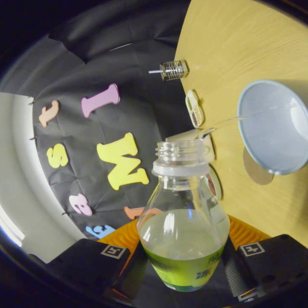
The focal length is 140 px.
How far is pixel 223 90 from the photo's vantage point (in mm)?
294

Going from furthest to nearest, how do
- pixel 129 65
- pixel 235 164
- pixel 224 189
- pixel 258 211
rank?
pixel 129 65 > pixel 224 189 > pixel 235 164 > pixel 258 211

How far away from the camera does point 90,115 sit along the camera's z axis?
0.803 meters

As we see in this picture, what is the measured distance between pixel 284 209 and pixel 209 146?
34.4cm

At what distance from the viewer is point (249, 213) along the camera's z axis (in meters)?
0.321

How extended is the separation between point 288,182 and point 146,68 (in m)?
0.893

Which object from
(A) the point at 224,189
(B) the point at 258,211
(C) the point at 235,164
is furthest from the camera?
(A) the point at 224,189

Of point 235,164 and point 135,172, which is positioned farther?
point 135,172

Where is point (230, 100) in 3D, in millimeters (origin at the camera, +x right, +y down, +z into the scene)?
(182, -158, 280)

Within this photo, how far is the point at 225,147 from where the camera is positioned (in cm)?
39.2

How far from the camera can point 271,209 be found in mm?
202

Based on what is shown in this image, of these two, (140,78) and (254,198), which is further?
(140,78)

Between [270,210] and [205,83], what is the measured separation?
47.4cm

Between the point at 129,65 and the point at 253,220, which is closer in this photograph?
the point at 253,220

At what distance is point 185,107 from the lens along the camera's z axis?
69.4 centimetres

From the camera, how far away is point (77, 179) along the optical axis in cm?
87.3

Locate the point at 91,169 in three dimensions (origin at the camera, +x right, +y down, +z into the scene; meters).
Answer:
(-0.429, 0.110, 0.850)

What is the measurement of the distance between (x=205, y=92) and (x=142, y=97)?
1.388ft

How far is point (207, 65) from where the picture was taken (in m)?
0.314

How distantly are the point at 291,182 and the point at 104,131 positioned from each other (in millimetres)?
882

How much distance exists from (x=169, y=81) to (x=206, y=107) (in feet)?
1.289

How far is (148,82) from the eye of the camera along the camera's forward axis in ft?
2.300

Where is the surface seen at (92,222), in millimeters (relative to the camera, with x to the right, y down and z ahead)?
(-572, 648, 959)
